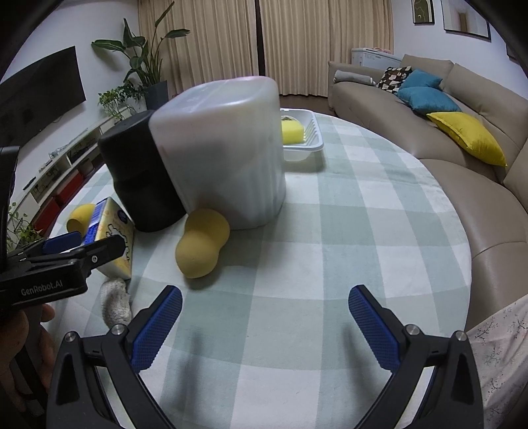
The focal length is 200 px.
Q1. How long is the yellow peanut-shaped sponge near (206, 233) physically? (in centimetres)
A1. Roughly 5.7 cm.

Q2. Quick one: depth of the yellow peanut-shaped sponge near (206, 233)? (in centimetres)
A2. The depth is 15.1 cm.

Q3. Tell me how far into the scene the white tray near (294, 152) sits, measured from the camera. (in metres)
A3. I'd say 0.240 m.

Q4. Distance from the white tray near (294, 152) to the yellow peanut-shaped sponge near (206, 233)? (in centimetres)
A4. ~15.6 cm

